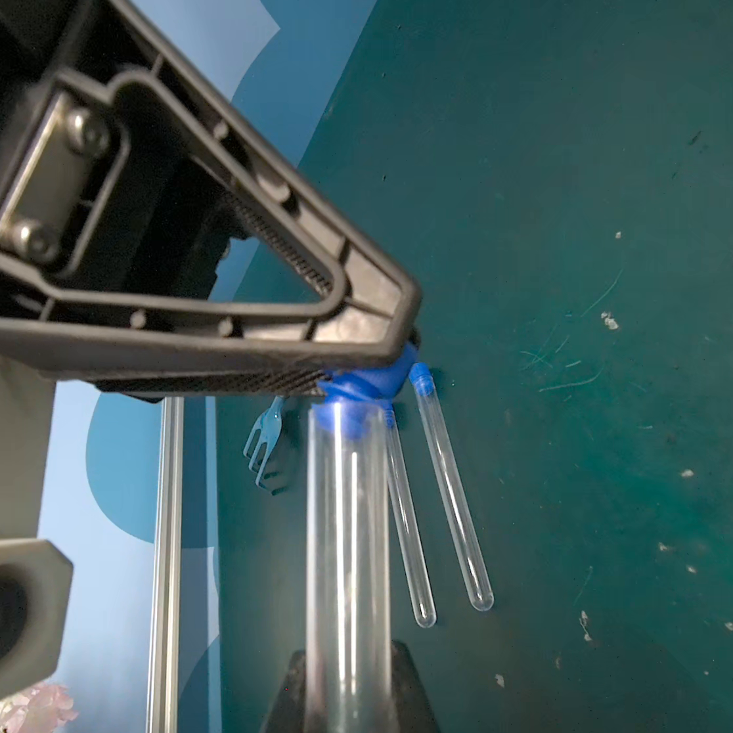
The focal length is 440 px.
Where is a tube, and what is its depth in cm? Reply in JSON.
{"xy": [349, 711], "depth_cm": 7.1}
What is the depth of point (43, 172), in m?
0.075
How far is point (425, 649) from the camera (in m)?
0.284
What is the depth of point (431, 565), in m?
0.292
